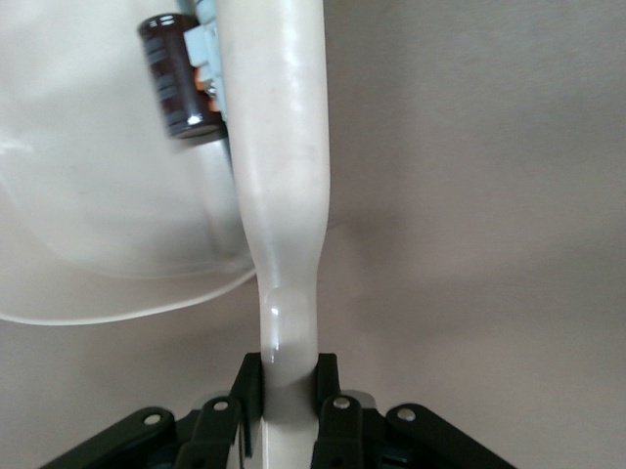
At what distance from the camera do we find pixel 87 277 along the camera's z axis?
213 millimetres

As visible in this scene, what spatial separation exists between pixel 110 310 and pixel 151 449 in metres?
0.104

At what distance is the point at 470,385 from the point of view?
0.208 metres

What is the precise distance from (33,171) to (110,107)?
6.2cm

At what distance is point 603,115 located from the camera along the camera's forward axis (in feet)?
0.544

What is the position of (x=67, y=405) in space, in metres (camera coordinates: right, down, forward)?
(-0.180, 0.123, 0.271)

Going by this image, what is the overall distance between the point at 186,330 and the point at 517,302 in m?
0.191

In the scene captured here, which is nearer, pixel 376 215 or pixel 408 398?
pixel 376 215

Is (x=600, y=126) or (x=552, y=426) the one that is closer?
(x=600, y=126)

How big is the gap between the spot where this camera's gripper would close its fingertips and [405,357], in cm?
7.8

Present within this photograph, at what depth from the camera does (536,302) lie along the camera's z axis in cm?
19.1

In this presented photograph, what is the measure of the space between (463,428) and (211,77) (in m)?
0.228

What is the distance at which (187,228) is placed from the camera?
0.213m

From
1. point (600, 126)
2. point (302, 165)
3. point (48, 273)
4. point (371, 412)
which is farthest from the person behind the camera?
point (48, 273)

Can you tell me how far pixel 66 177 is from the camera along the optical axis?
8.68 inches

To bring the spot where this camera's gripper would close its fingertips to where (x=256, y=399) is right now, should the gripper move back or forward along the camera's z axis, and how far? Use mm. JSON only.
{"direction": "back", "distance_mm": 26}

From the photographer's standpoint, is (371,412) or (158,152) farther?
(158,152)

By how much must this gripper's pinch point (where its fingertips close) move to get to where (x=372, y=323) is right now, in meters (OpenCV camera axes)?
(0.042, -0.011, 0.047)

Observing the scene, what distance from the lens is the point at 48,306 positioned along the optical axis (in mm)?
181

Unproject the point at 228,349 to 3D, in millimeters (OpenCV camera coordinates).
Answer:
(-54, 70, 233)

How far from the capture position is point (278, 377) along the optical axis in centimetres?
15.6

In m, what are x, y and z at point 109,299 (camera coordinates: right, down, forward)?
(-0.108, 0.033, 0.196)

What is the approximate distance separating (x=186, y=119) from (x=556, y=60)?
0.165 m

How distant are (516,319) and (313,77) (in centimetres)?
15.7

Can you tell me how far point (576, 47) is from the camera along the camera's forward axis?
16.1 centimetres

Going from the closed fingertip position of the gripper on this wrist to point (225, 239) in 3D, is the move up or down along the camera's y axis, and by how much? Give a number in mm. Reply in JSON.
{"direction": "up", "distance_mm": 58}

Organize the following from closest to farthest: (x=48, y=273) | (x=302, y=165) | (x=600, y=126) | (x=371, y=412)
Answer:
(x=371, y=412), (x=302, y=165), (x=600, y=126), (x=48, y=273)
